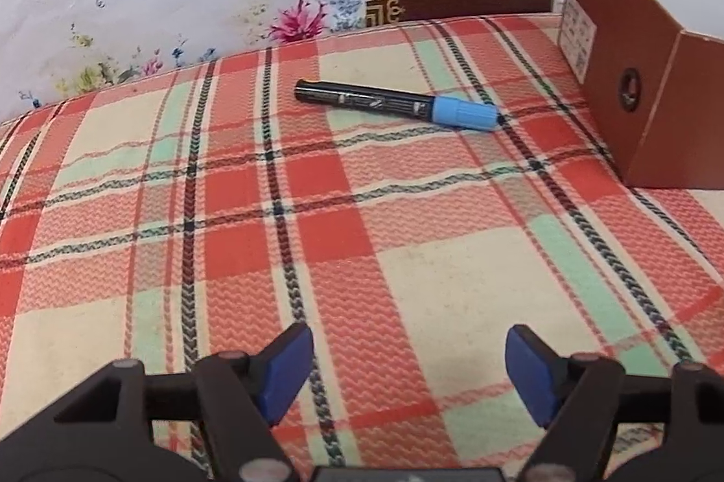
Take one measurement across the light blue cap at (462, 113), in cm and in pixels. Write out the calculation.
Real size ~ 4.1 cm
Edge pixels: (432, 109), (498, 118)
Size in the image = sqrt((498 - 432)**2 + (118 - 109)**2) = 67 px
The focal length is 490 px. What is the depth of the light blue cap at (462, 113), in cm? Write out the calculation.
Distance = focal length * real size / size in the image = 490 * 4.1 / 67 = 30.0 cm
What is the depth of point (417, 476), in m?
0.060
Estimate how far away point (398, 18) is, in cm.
43.1
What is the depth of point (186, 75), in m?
0.357
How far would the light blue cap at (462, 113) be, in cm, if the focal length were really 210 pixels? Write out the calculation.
Distance = focal length * real size / size in the image = 210 * 4.1 / 67 = 12.9 cm
